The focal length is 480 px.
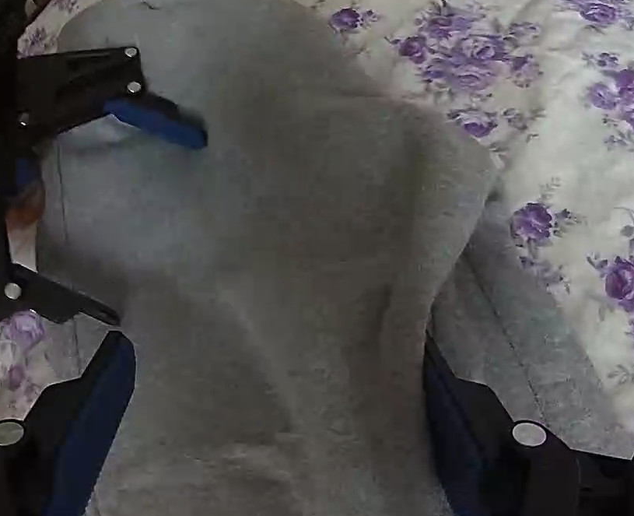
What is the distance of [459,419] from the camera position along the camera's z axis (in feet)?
0.288

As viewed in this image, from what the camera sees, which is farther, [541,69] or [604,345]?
[541,69]

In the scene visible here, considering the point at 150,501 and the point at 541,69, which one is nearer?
the point at 150,501

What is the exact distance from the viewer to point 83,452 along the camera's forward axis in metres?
0.079

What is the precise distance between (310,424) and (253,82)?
0.480ft

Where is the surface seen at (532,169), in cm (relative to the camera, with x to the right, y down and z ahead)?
(8.9, -3.4, 18.0)

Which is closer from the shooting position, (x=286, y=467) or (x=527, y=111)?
(x=286, y=467)

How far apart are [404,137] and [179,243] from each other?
0.352 feet

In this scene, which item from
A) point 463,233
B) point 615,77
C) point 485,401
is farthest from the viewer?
point 615,77

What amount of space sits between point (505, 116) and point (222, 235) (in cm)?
13.3

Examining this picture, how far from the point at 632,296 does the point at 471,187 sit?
0.261 feet

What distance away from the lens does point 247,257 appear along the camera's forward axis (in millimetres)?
182

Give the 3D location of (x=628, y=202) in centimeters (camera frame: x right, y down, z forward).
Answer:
(12.4, -1.9, 15.9)

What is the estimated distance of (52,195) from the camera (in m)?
0.241

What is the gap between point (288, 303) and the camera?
166 mm

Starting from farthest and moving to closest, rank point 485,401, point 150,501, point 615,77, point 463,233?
point 615,77 → point 150,501 → point 463,233 → point 485,401

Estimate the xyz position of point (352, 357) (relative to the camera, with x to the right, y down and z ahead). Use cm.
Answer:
(1.1, 3.1, 14.6)

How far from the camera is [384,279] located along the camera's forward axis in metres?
0.149

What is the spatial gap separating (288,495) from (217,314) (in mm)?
74

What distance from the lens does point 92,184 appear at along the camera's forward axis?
233 millimetres

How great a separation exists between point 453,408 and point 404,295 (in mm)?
41

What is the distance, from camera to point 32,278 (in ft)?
0.594

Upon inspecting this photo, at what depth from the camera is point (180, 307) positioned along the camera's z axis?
0.191m
